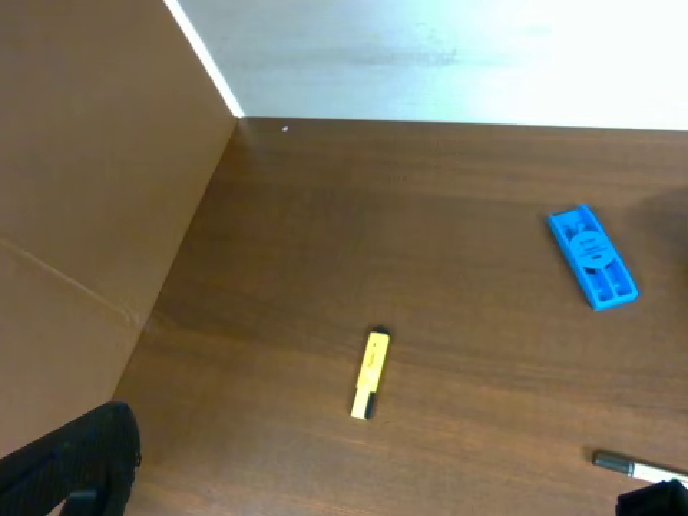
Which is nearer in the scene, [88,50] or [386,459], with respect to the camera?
[386,459]

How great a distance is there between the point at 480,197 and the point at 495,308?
0.597ft

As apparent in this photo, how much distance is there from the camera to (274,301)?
690mm

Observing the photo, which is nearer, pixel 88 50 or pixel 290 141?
pixel 88 50

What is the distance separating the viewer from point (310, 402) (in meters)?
0.603

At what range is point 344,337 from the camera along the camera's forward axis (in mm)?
634

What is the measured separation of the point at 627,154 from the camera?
0.663 meters

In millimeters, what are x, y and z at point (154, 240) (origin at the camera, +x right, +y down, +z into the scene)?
(-290, -27, 731)

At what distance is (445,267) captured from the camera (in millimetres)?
648

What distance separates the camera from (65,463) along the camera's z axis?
0.247 ft

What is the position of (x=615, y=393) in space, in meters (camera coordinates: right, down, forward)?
(0.313, 0.156, 0.516)

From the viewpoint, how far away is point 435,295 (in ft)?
2.069

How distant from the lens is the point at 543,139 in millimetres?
711

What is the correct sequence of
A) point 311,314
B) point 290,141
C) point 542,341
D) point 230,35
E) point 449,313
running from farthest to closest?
point 290,141, point 230,35, point 311,314, point 449,313, point 542,341

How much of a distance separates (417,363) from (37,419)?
0.465m

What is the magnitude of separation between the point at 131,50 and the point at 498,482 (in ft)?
2.365

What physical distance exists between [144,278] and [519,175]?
23.17 inches

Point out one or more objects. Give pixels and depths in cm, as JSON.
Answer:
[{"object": "yellow marker", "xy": [369, 376], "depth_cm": 58.7}]
